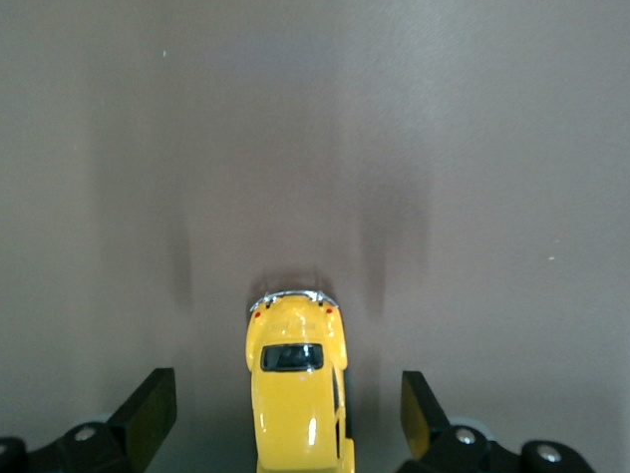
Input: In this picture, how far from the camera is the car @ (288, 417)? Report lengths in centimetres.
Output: Maybe 15.5 cm.
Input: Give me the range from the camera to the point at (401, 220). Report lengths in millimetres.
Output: Depth: 179 mm.
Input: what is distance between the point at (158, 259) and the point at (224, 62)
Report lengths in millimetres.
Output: Just about 97 mm.
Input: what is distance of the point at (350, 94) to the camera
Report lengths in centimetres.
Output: Somewhere near 17.4 cm.
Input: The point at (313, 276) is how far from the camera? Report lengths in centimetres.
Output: Maybe 18.5 cm.
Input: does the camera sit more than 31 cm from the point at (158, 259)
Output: no
